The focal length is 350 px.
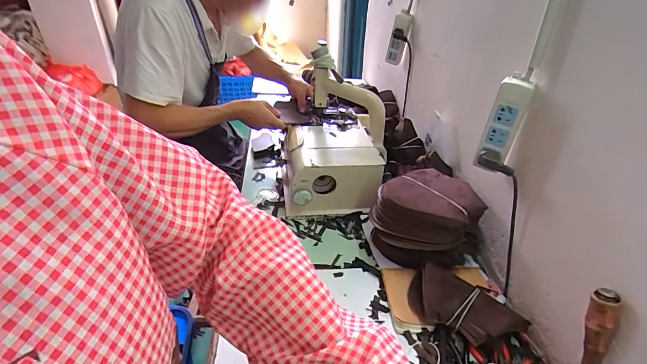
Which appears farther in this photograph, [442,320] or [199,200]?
[442,320]

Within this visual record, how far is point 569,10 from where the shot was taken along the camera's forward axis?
1.707ft

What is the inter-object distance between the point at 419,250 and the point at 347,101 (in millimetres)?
486

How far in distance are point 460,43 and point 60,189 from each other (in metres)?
0.876

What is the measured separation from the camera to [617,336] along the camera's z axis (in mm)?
448

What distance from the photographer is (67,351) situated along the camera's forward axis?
0.607ft

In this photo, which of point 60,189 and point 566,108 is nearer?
point 60,189

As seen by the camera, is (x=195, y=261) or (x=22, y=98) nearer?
(x=22, y=98)

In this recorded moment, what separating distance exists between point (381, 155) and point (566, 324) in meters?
0.492

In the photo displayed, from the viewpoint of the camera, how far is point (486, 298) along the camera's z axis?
0.613 metres

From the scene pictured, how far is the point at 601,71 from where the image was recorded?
52.1 cm

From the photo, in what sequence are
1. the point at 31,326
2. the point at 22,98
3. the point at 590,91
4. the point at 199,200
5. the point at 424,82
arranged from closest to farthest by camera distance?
the point at 31,326 → the point at 22,98 → the point at 199,200 → the point at 590,91 → the point at 424,82

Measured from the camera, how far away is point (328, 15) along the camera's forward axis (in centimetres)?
241.8

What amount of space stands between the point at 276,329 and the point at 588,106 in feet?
1.910

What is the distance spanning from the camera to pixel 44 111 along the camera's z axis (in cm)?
19.8

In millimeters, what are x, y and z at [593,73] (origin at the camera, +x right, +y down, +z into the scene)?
(408, -163, 528)

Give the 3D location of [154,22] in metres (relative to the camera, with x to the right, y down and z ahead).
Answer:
(-0.340, -0.319, 0.702)

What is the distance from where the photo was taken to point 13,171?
0.180 meters

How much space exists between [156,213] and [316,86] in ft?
2.506

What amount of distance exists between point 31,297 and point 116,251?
51 mm

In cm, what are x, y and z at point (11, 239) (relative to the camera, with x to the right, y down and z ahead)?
(-15.4, 2.8, 17.3)

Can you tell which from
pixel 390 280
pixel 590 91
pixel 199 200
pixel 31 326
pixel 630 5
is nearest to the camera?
pixel 31 326

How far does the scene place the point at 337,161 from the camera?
2.748ft
